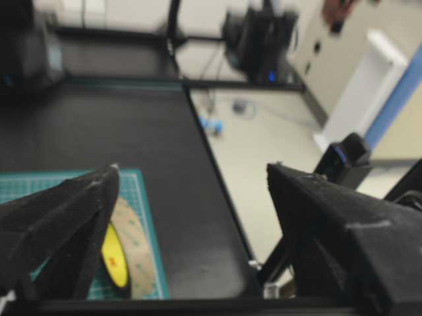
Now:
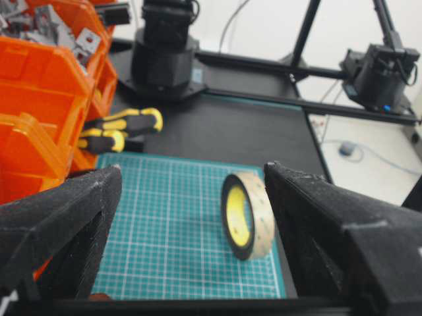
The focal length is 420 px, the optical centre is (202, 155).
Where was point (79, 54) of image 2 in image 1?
out of view
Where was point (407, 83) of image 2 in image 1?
[288, 48]
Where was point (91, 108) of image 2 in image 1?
out of view
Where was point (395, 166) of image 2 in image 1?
[286, 118]
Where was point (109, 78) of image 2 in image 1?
out of view
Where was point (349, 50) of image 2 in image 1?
[228, 13]
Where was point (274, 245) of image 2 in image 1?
[161, 267]
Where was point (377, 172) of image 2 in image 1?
[270, 126]
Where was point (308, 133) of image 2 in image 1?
[191, 117]
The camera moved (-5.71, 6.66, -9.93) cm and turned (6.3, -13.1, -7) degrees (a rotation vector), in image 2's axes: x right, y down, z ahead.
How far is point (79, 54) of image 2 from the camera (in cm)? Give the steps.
In image 1: out of view, so can't triangulate
Depth: about 42.6 cm
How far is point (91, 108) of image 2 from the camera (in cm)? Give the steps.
In image 1: out of view, so can't triangulate
Depth: about 50.7 cm
